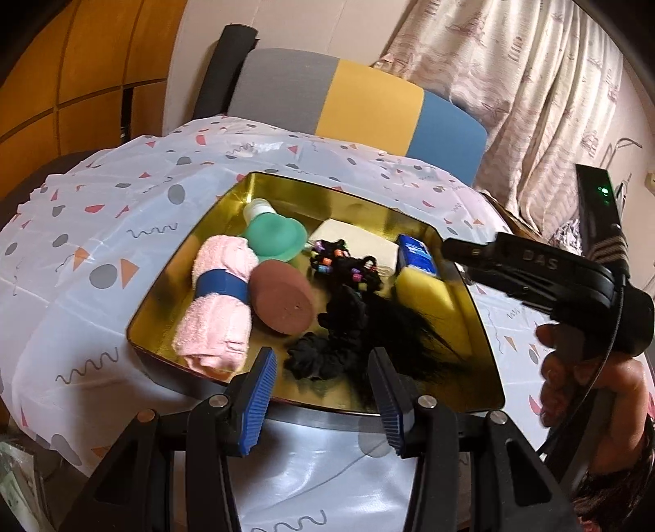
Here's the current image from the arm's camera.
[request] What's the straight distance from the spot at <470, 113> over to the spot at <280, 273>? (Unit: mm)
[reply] 1293 millimeters
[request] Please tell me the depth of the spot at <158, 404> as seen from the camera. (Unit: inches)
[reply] Approximately 5.3 inches.
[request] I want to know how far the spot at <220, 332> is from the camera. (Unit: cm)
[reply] About 14.6 centimeters from the camera.
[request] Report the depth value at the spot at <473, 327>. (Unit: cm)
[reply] About 21.9 centimeters.
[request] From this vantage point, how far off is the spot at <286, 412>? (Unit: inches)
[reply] The depth is 5.3 inches.
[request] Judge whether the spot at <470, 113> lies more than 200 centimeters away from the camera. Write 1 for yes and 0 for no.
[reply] 0
